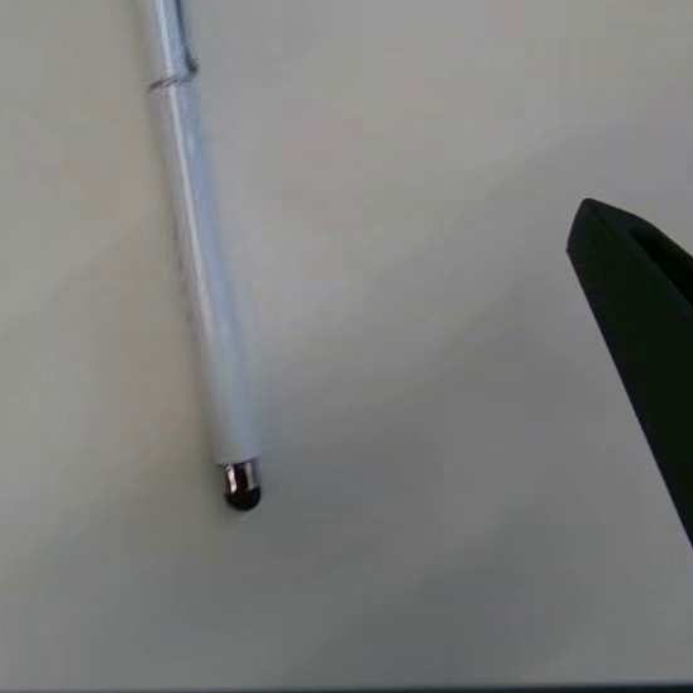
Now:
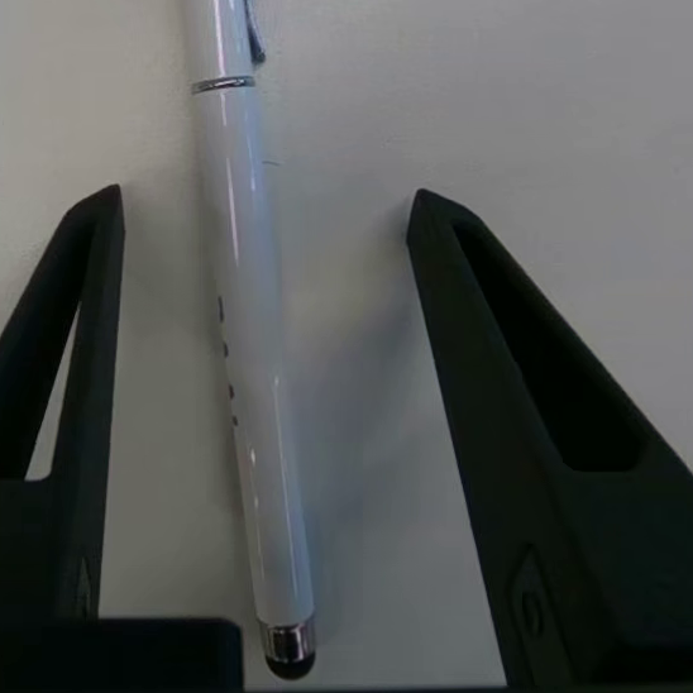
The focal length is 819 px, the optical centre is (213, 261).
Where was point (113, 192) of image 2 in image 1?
moved
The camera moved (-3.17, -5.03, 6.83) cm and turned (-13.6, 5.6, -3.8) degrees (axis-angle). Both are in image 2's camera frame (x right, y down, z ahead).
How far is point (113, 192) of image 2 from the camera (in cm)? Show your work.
Match in image 1: it moved, so can't triangulate
Depth ≈ 14.4 cm
